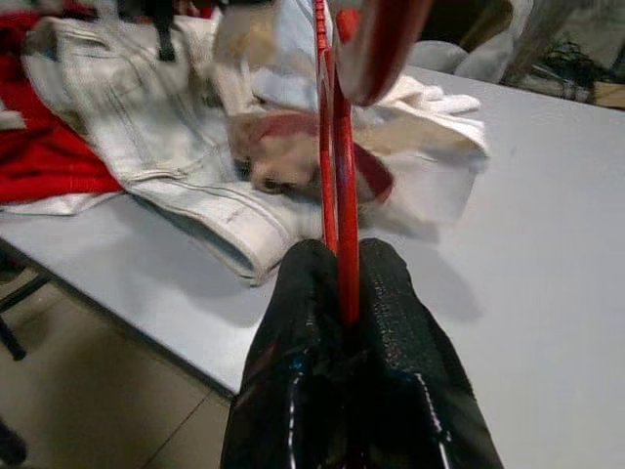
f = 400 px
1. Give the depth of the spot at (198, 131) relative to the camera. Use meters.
0.365
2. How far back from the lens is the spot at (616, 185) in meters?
0.425
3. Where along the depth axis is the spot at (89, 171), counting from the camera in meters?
0.338
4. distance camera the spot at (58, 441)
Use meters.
0.849
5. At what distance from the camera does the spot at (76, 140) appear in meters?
0.348
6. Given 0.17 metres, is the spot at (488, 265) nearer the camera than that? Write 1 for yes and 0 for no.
0
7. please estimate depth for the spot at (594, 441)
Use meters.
0.201
